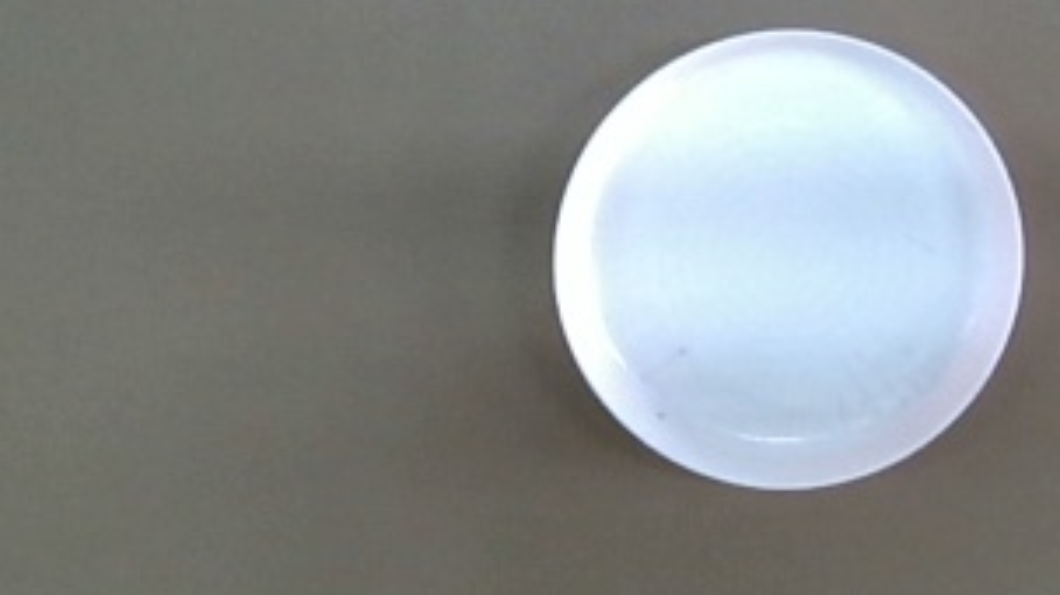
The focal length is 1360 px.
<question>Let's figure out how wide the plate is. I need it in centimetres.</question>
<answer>18.4</answer>
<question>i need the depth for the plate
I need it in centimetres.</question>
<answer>54.5</answer>
